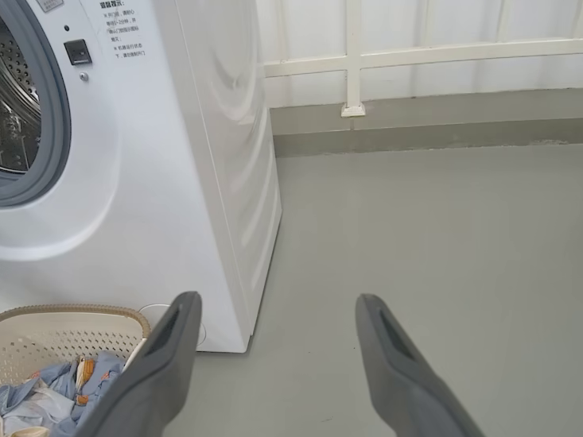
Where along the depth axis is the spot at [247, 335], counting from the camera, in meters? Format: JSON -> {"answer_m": 0.58}
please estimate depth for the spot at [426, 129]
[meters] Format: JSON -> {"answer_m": 1.08}
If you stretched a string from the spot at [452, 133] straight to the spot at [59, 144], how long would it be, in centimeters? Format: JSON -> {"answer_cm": 95}
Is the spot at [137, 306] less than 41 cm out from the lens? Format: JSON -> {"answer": false}
